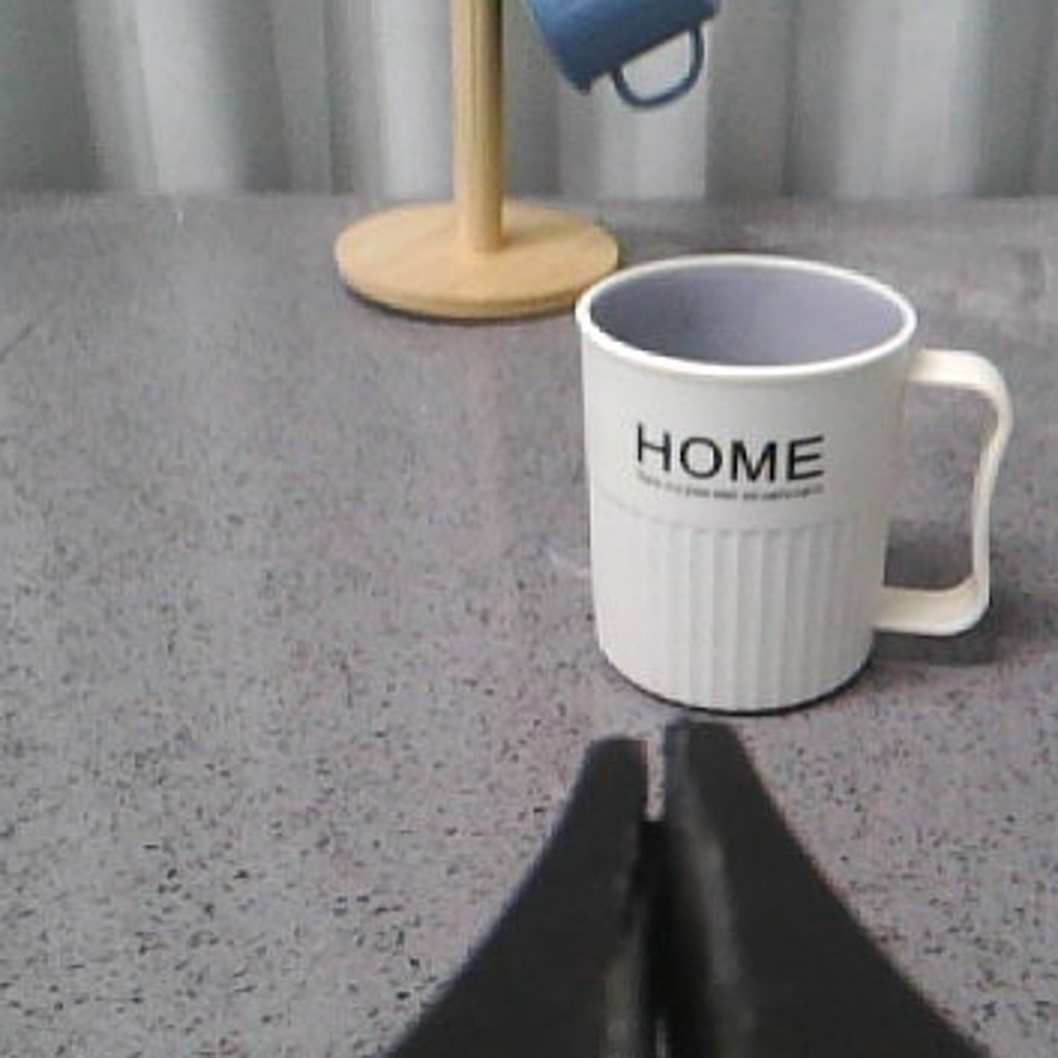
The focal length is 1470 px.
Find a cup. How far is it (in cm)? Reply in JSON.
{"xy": [741, 379], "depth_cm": 32.5}
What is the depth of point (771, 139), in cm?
78.7
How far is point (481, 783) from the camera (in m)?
0.347
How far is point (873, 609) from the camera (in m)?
0.382
